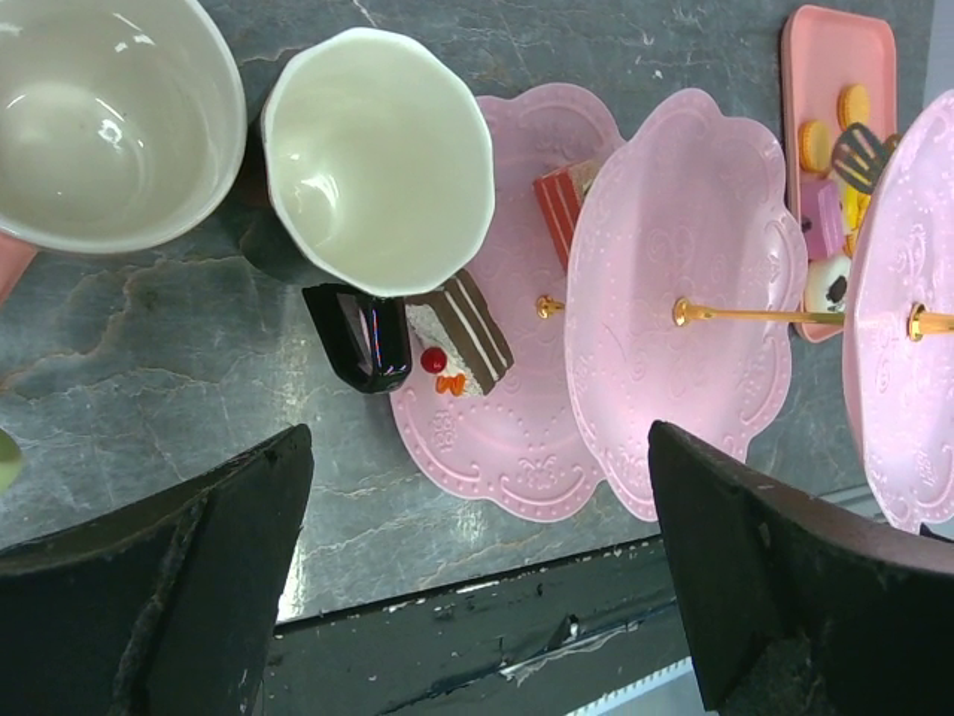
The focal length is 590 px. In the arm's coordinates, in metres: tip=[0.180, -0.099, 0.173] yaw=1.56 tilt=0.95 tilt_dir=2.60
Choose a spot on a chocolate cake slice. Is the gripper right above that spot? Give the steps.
Chocolate cake slice: at (452, 319)
Spot straight below the gripper: (282, 376)
Error right in the picture: about 0.081 m
Error up in the picture: about 0.027 m
Picture right, in the arm's axes = (cos(yaw), sin(yaw)) = (cos(1.56), sin(1.56)) = (0.011, 1.000)
Picture up, in the arm's axes = (-sin(yaw), cos(yaw)) = (-1.000, 0.011)
Move = error right * picture right + error up * picture up = 0.081 * (0.011, 1.000) + 0.027 * (-1.000, 0.011) = (-0.026, 0.081) m
Goal = tip + move = (0.180, -0.099) + (-0.026, 0.081) = (0.154, -0.018) m
Distance to move = sqrt((-0.026)^2 + 0.081^2) = 0.085 m
Lined up (within 0.02 m)? 0.085 >= 0.02, so no
